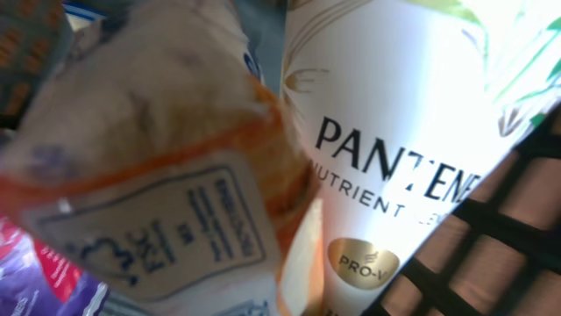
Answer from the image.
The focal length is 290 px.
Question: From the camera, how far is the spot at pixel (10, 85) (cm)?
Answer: 19.4cm

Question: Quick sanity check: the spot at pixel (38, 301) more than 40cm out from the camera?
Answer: no

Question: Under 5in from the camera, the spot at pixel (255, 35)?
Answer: no

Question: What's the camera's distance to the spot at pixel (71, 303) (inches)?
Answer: 7.1in

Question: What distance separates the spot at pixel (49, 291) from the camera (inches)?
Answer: 7.0in

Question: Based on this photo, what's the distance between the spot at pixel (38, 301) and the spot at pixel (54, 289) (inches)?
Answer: 0.5in

